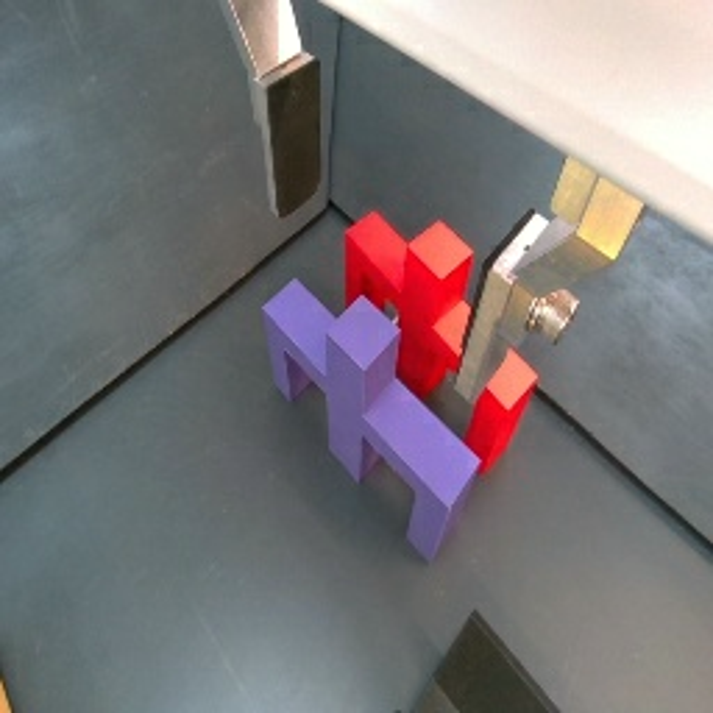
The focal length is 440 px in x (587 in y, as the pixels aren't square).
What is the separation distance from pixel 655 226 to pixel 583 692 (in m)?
0.232

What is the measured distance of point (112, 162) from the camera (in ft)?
1.092

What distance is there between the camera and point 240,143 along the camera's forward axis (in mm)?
386

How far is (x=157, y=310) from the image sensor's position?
0.354m

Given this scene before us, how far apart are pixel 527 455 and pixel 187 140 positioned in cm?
33.0

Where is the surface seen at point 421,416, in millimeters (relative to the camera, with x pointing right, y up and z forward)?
(43, -25, 256)

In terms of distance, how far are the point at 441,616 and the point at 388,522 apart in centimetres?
5.5

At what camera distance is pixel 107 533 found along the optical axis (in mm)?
291

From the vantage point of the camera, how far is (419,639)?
0.263 meters

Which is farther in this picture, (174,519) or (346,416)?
(174,519)

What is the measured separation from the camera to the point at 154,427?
32.8 cm

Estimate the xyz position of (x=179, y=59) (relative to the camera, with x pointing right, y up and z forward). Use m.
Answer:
(-0.139, 0.186, 0.357)

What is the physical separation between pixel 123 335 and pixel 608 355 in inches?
14.45

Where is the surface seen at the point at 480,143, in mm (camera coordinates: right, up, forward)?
(109, 134, 358)

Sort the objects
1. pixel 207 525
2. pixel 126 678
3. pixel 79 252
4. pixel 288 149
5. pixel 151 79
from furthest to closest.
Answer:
1. pixel 151 79
2. pixel 79 252
3. pixel 207 525
4. pixel 126 678
5. pixel 288 149

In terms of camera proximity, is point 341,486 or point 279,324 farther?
point 341,486

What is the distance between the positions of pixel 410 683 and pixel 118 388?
0.268 metres

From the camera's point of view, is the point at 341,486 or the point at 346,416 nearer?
the point at 346,416

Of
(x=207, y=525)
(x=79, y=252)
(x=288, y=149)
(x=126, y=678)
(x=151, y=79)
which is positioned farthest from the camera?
(x=151, y=79)

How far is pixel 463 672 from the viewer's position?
23.7 centimetres

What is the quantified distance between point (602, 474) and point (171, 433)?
31.8 cm

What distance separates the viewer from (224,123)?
0.379 m

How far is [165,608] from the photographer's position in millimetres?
269
